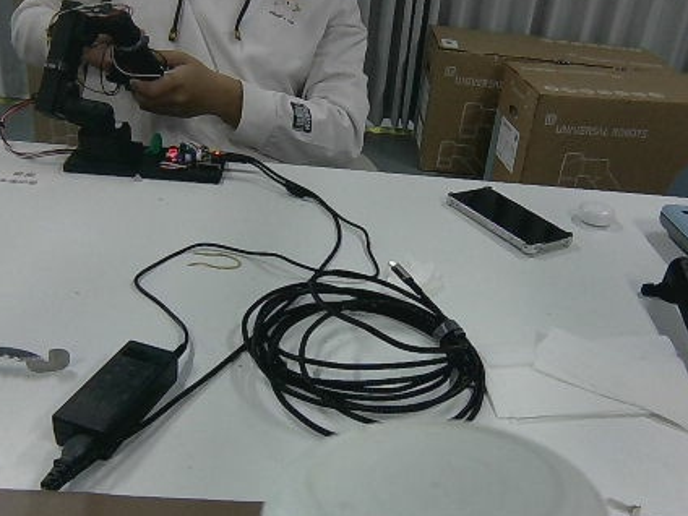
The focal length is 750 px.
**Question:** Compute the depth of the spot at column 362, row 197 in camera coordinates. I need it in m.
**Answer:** 1.000 m

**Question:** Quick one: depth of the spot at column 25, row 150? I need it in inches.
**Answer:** 40.6 in

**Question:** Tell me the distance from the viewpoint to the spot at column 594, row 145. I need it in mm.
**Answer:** 2531 mm

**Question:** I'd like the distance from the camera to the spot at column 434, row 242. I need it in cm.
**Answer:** 90.1 cm

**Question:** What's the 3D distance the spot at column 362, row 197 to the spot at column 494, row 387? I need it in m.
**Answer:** 0.401 m

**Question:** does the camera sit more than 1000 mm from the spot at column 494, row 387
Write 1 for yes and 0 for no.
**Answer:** 0

